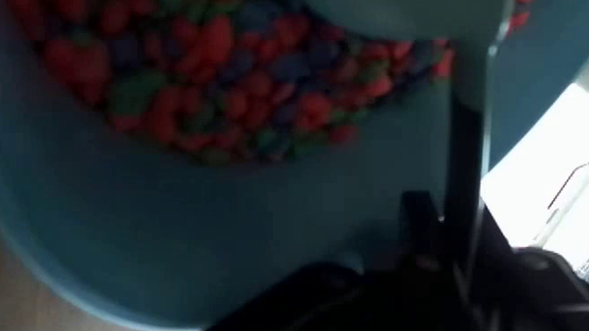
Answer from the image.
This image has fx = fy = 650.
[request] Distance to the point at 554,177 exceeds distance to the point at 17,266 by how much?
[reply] The point at 554,177 is 13.9 in farther back.
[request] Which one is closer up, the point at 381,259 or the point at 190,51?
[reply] the point at 190,51
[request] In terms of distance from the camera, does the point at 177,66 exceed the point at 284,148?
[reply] nope
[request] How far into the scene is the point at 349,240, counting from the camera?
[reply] The depth is 6.3 in.
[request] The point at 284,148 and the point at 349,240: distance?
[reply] Roughly 1.1 in.
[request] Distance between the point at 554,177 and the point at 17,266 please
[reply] I get 17.9 in.
